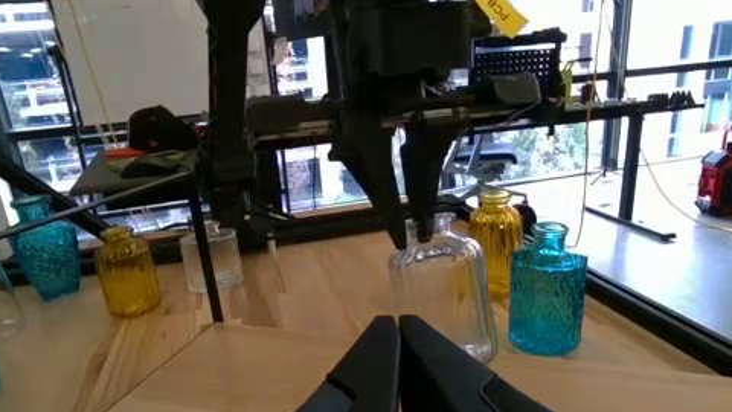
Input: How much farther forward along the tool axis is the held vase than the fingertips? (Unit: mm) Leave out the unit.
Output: 175
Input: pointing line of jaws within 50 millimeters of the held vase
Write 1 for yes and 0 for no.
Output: 0
